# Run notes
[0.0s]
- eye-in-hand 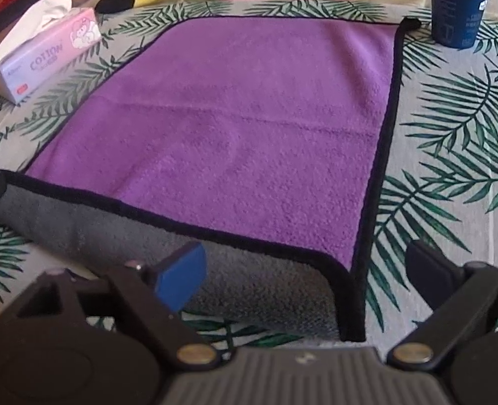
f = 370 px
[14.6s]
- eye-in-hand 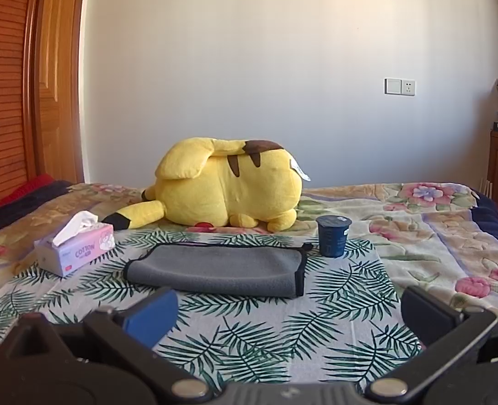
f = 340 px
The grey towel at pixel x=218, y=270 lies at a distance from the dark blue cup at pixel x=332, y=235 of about 21.3 cm.
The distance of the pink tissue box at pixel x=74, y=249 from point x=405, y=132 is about 164.4 cm.
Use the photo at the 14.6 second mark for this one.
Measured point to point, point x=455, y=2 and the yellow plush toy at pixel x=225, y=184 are 167.3 cm apart.
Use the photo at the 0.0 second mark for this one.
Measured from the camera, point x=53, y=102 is 35.0 cm away.
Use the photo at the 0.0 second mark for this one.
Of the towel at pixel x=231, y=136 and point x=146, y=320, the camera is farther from the towel at pixel x=231, y=136.
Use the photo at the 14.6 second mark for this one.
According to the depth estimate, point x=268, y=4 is 158.8 cm from the camera.
